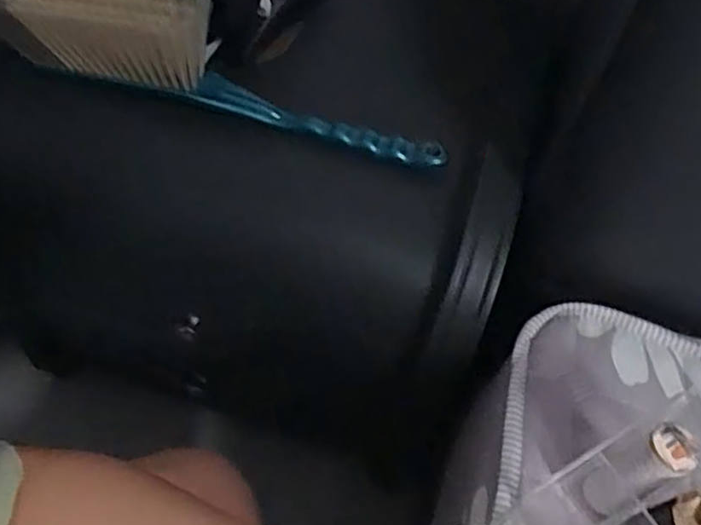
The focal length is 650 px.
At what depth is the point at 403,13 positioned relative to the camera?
66.6cm

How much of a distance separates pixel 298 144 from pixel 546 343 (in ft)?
0.836

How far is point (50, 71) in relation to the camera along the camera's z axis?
0.562 m

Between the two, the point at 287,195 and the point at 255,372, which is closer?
the point at 287,195

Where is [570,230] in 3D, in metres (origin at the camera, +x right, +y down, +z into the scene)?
(0.160, -0.024, 0.482)

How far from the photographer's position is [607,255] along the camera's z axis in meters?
0.487

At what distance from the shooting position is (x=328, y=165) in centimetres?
55.4

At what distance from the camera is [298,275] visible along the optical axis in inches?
25.11

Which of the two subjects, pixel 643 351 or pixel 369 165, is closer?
pixel 643 351

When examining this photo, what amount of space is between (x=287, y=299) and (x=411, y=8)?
1.066 ft

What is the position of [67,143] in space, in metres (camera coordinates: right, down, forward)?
(-0.272, -0.114, 0.614)

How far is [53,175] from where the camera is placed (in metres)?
0.639

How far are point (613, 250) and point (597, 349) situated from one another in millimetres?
81

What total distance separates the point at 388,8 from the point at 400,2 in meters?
0.018

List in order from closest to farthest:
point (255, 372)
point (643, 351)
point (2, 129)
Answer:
point (643, 351) < point (2, 129) < point (255, 372)

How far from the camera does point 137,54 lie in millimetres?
518

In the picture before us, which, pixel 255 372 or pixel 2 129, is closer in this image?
pixel 2 129

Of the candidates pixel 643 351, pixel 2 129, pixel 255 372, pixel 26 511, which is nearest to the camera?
pixel 26 511

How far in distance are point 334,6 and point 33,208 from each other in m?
0.369

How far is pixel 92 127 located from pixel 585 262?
1.469 feet

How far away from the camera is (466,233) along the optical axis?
1.577 feet

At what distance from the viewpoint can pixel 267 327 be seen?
0.685m

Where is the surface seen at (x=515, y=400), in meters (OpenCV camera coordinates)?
(0.104, 0.088, 0.423)
